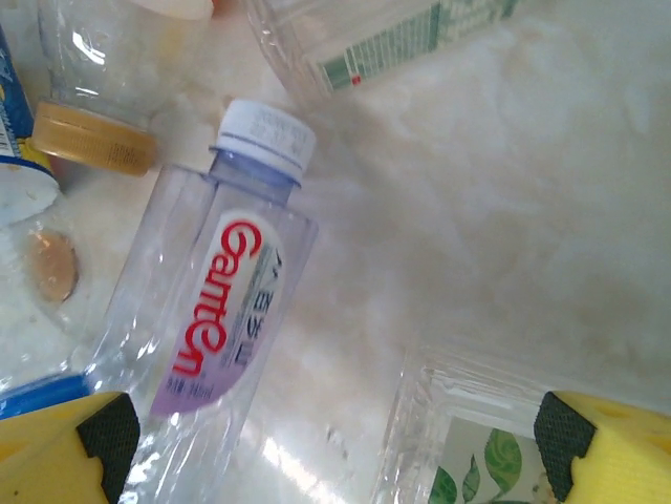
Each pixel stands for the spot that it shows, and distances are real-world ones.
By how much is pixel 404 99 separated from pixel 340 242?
0.062 m

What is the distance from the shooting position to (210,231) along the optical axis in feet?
0.385

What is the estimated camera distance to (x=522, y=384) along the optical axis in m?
0.148

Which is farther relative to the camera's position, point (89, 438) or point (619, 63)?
point (619, 63)

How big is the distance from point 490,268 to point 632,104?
0.078 m

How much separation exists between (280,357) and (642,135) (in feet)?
0.517

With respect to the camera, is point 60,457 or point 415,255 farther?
point 415,255

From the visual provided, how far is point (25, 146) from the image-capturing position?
155 millimetres

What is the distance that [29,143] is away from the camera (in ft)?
0.519

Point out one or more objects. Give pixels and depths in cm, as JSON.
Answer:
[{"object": "gold cap", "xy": [94, 137], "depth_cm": 15.2}, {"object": "leaf label", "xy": [472, 452], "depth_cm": 14.9}]

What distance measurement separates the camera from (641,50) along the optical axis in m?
0.149

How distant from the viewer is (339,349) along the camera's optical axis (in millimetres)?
161

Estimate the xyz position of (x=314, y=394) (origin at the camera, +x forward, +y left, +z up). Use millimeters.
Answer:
(161, 8, -54)

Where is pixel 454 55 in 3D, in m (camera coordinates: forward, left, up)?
(0.160, -0.047, 0.079)

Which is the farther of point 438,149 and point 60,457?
point 438,149

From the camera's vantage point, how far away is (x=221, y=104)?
0.176 meters

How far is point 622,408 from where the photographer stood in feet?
0.262

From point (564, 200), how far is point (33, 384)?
202 mm
